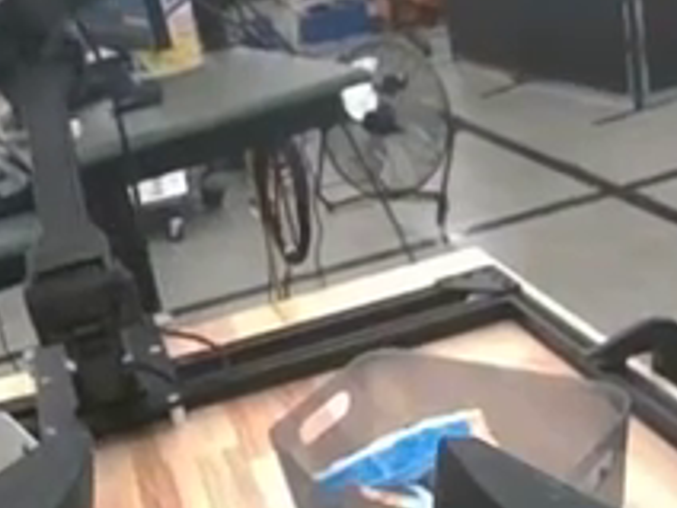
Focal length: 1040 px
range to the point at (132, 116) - 55.1 inches
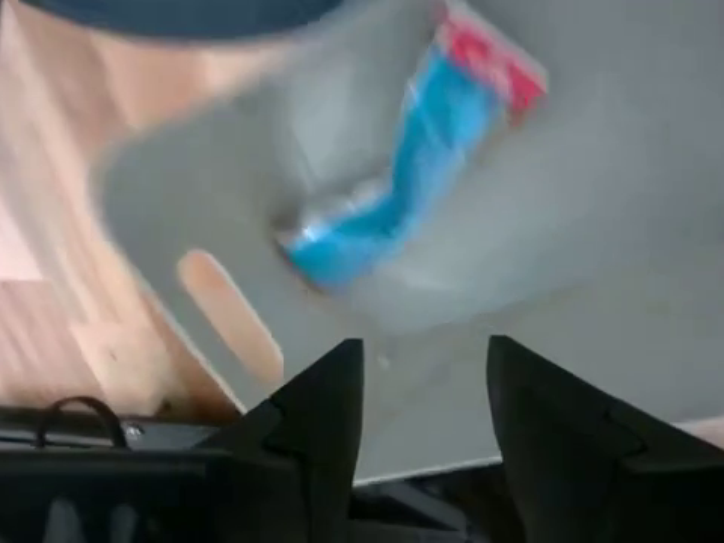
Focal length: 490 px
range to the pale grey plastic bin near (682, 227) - 7.0 inches
